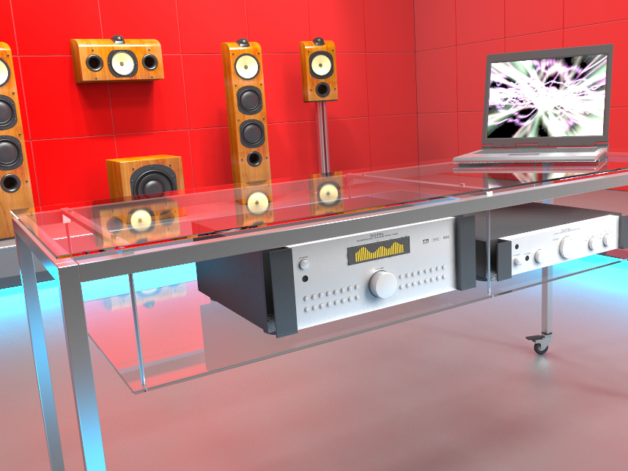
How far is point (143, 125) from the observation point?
4.35 meters

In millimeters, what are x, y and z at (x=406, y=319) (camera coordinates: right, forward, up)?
(164, 1146, -149)

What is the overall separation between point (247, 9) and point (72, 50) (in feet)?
4.07

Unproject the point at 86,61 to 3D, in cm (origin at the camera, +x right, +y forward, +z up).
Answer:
(-135, 390, 103)

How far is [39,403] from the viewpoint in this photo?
6.71 ft

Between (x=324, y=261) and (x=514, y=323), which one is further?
(x=514, y=323)

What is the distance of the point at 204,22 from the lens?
14.6ft

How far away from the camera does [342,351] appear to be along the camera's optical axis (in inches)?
90.4

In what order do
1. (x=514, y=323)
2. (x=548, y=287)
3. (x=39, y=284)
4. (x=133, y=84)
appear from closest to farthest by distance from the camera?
(x=548, y=287)
(x=514, y=323)
(x=39, y=284)
(x=133, y=84)

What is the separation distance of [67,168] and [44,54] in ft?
2.28

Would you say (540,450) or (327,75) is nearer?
(540,450)

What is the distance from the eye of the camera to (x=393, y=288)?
3.74 feet

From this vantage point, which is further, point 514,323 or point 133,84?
point 133,84

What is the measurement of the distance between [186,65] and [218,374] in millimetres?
2829

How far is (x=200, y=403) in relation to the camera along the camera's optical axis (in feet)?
6.45

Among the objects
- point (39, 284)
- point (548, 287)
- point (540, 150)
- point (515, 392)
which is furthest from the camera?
point (39, 284)

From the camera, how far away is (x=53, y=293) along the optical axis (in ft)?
11.0

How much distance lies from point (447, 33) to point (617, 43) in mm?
1506

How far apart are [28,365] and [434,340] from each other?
4.80 feet

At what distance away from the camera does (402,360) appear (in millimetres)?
2183

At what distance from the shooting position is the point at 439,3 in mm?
5026

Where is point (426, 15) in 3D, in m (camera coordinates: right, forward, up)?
(0.90, 5.18, 1.77)

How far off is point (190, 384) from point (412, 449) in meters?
0.81
